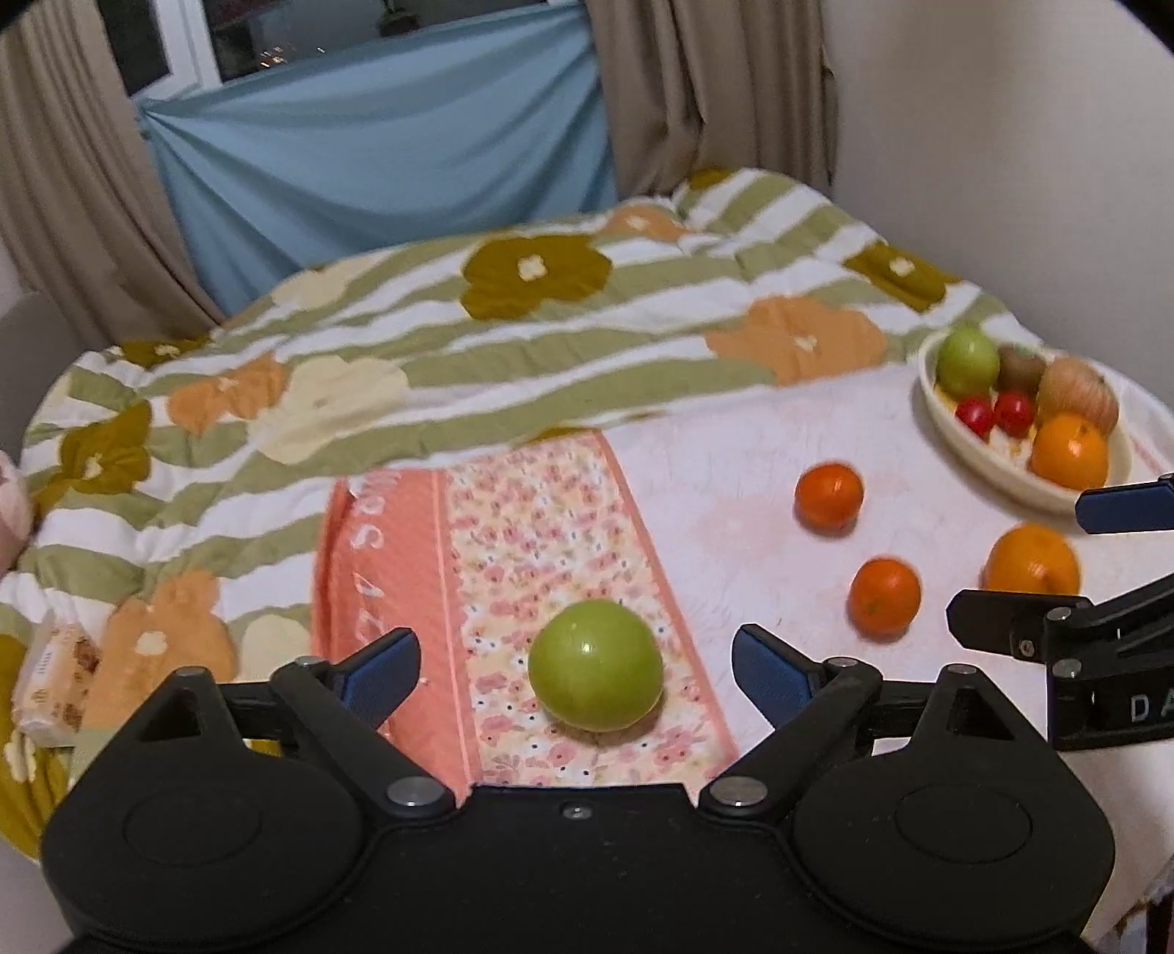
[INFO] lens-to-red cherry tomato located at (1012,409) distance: 12 inches
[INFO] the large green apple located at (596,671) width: 2 inches
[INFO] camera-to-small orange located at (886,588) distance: 9 inches
